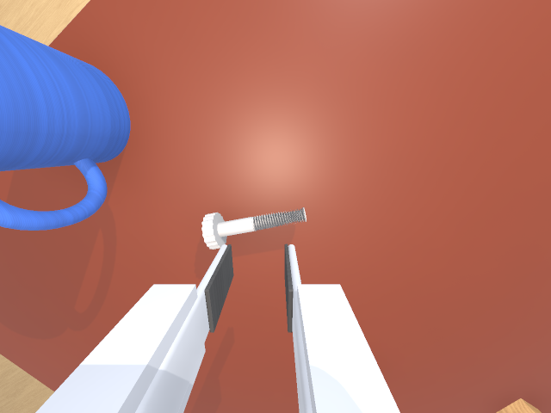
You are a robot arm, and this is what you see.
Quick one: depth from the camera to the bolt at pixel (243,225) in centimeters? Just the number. 14.8
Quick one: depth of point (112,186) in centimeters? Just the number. 16.1
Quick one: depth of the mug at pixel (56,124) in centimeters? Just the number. 9.9
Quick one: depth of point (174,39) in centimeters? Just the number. 13.0
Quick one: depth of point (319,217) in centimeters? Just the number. 16.6
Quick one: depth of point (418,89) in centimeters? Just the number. 13.6
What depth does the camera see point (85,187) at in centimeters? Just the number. 16.2
